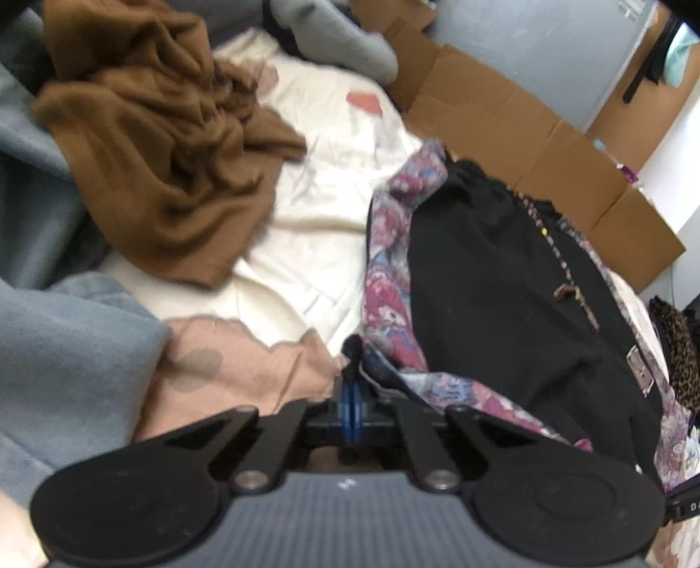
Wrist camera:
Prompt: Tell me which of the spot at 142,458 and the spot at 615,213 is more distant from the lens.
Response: The spot at 615,213

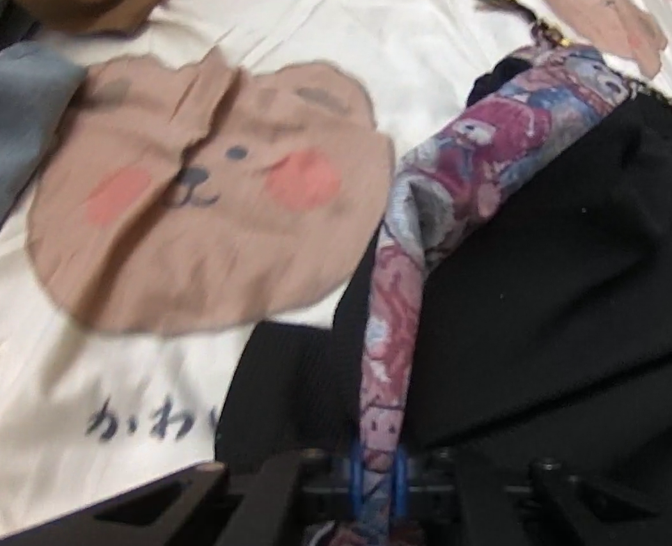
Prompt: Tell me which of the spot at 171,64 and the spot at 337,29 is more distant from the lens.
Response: The spot at 337,29

